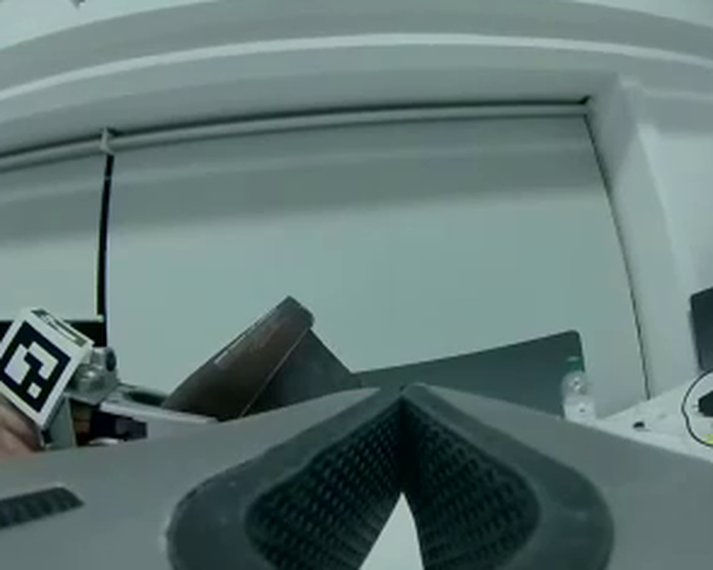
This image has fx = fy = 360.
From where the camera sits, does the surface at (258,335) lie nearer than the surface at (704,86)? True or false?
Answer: true
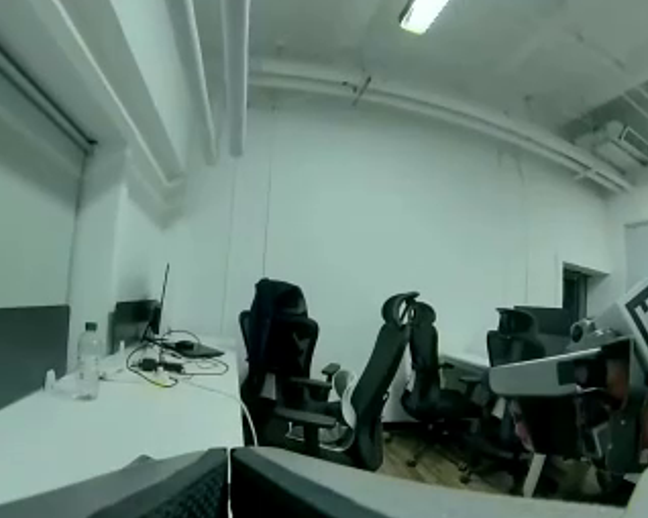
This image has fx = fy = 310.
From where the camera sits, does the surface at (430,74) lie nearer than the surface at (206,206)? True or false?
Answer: false
